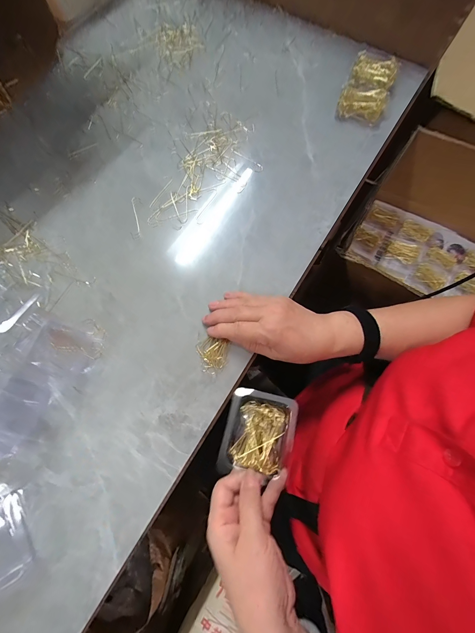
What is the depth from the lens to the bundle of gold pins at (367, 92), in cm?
42.5
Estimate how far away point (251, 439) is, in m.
0.294
